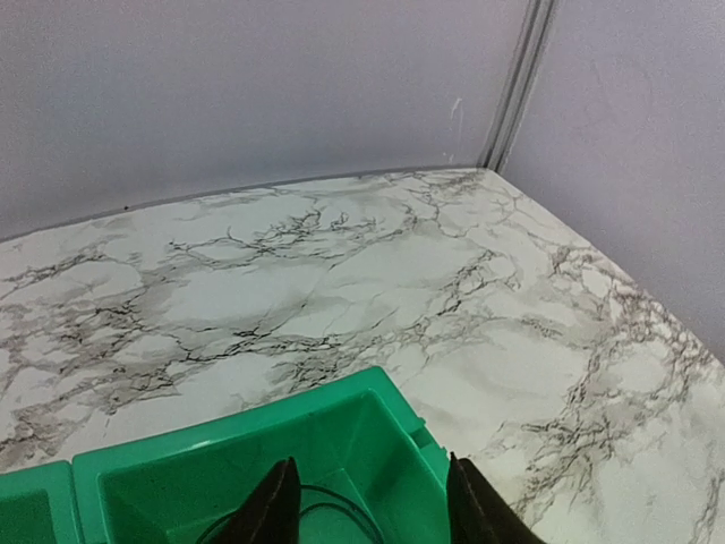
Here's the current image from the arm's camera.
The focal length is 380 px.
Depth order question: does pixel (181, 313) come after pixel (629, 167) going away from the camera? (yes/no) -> no
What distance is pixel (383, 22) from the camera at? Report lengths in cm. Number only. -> 36.5
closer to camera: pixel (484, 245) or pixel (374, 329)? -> pixel (374, 329)
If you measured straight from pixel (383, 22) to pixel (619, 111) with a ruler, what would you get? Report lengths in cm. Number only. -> 33.0
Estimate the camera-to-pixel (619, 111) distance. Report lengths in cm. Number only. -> 40.6
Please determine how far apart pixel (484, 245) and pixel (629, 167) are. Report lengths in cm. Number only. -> 26.0
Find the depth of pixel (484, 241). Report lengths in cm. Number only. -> 38.7
